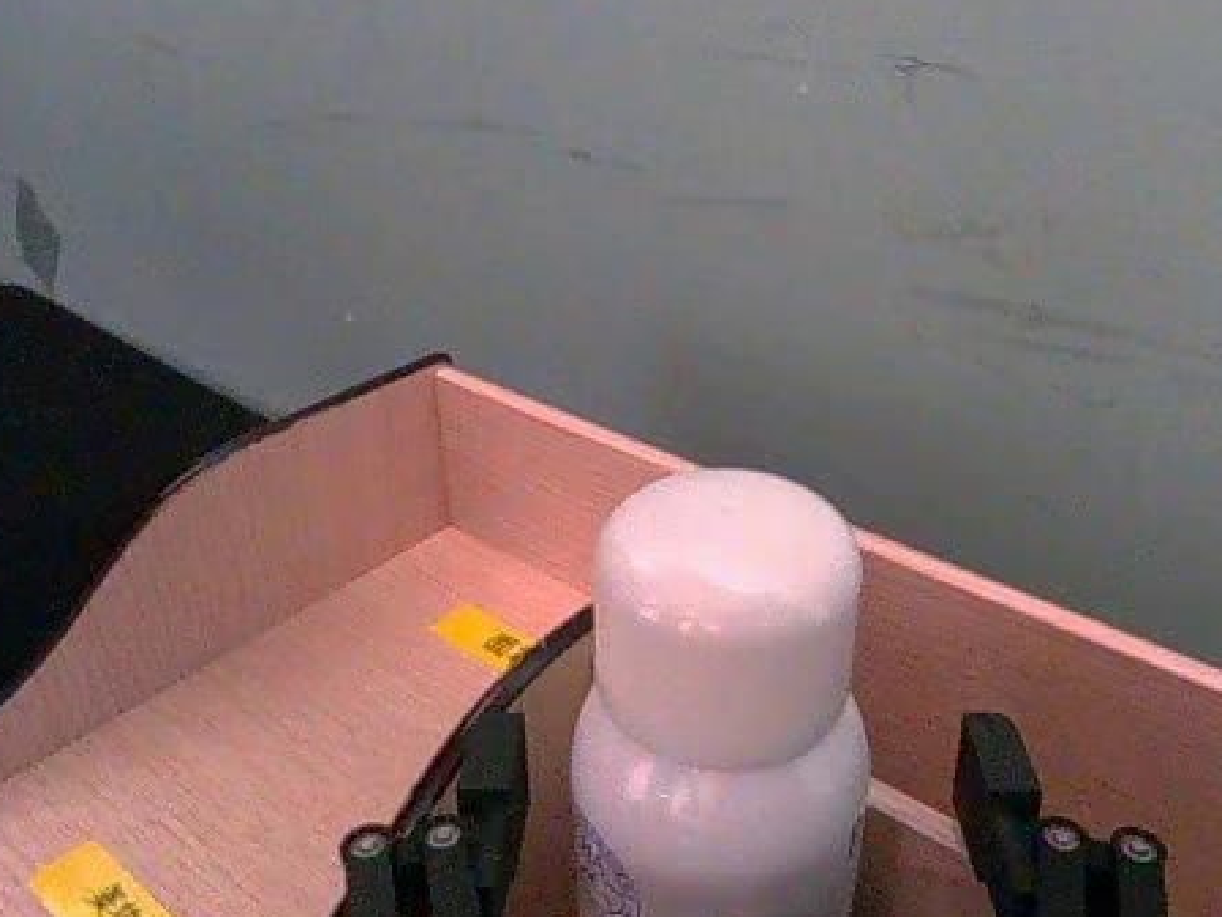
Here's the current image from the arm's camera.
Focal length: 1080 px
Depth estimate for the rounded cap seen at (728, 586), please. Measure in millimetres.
130

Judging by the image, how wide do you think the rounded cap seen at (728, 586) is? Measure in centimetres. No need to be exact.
3

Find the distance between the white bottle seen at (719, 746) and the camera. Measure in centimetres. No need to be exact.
14

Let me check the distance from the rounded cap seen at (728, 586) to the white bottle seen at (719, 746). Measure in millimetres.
22

